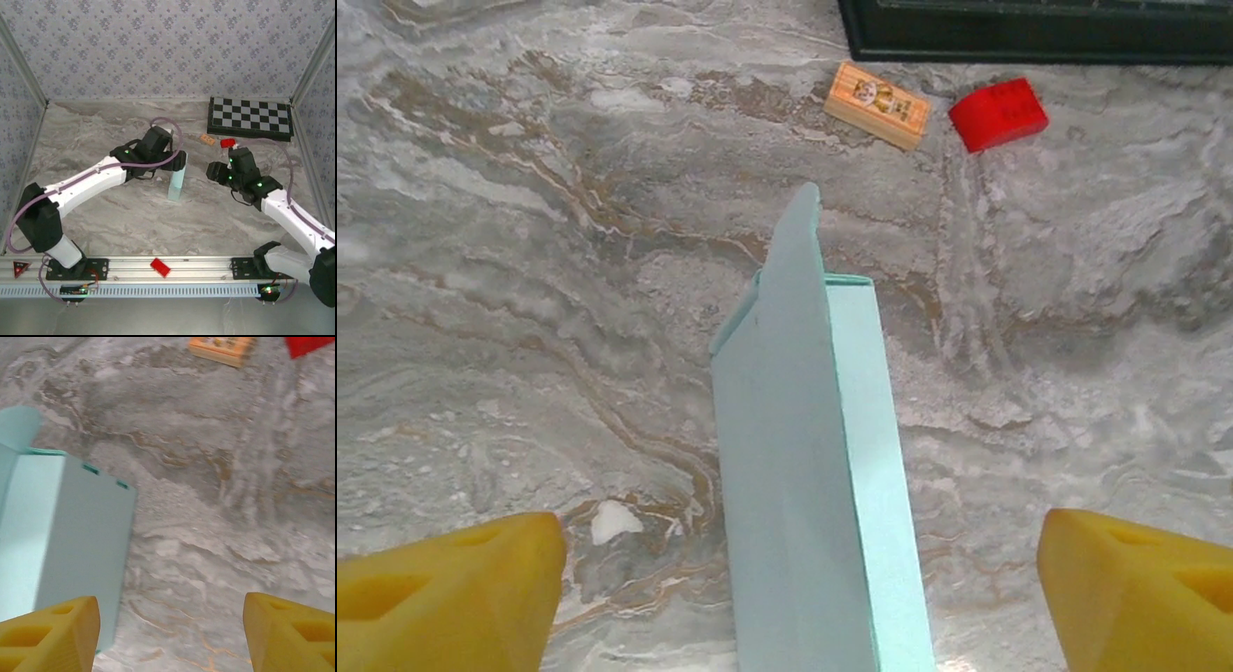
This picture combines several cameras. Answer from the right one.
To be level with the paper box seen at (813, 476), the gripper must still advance 4.5 cm.
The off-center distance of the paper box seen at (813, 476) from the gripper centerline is 0.4 cm right.
